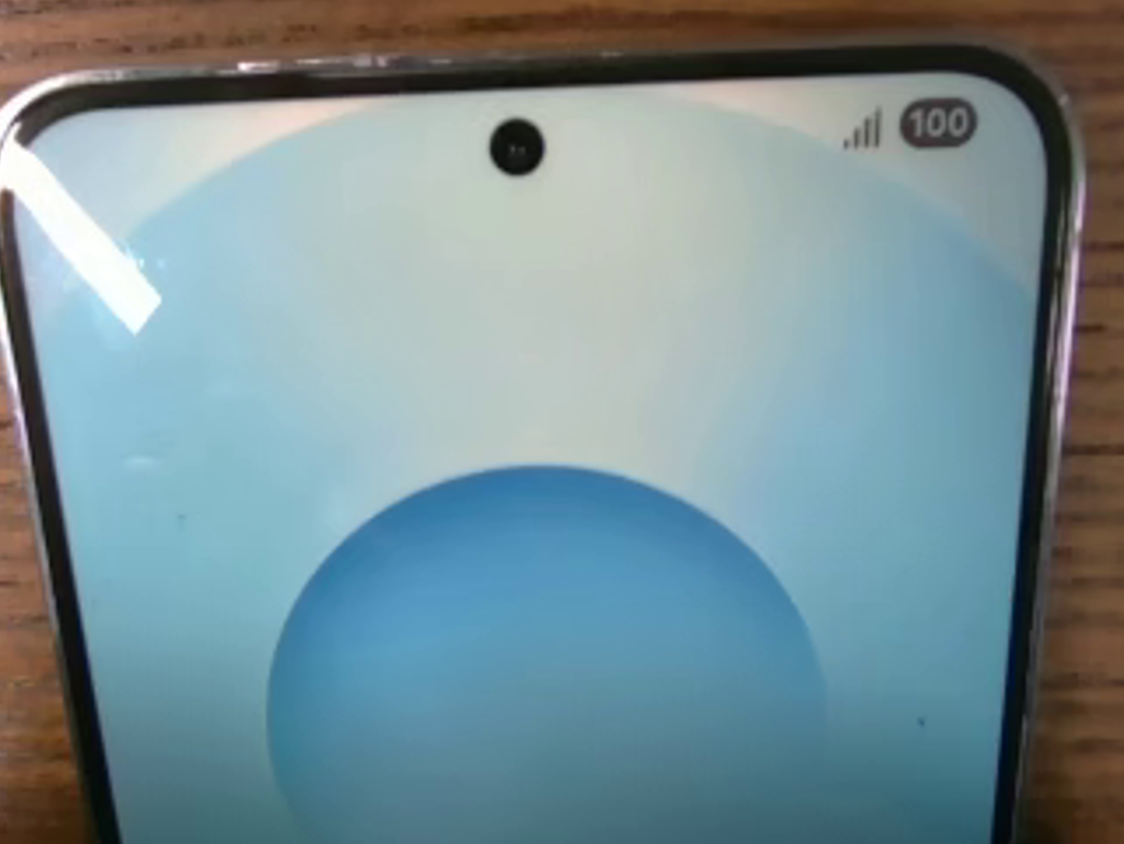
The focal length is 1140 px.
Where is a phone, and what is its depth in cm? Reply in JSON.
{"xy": [540, 355], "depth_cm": 7.5}
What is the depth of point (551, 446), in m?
0.077
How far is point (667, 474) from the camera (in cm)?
7.8
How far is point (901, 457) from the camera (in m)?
0.078
